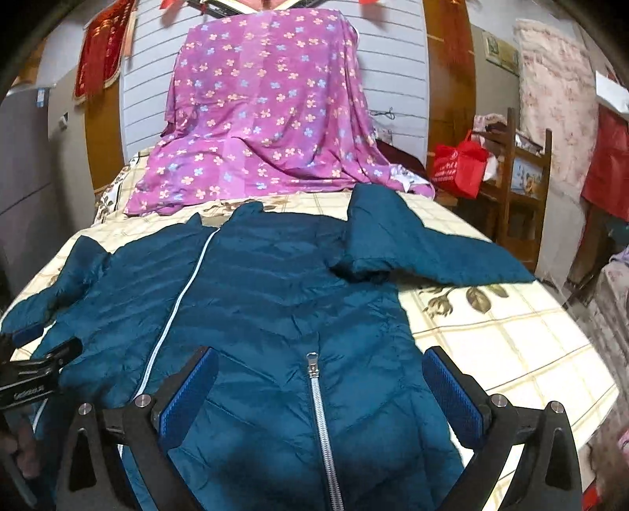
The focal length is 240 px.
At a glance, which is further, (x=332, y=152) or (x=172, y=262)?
(x=332, y=152)

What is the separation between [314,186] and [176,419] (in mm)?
1013

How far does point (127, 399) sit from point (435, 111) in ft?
5.215

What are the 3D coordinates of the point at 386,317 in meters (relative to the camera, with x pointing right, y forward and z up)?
(0.076, 0.253, -0.042)

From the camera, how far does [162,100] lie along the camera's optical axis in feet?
2.741

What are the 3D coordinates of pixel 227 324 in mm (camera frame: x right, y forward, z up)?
(-97, 251, -50)

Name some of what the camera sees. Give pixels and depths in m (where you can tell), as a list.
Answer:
- wooden shelf (522,181)
- purple flowered sheet (259,113): 0.887 m
- red bag (458,166): 0.920 m

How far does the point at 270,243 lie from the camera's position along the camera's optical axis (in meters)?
0.418

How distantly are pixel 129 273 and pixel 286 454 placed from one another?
16.34 inches

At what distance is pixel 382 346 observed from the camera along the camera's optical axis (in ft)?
0.724

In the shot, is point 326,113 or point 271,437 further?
point 326,113

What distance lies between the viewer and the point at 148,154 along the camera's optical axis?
0.893 m

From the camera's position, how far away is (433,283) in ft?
1.131

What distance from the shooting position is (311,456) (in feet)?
0.464

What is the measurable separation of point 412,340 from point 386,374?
5.5 cm

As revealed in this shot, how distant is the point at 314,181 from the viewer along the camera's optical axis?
977 mm

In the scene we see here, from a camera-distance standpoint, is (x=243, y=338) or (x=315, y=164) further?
(x=315, y=164)

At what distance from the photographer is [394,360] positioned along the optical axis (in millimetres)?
206
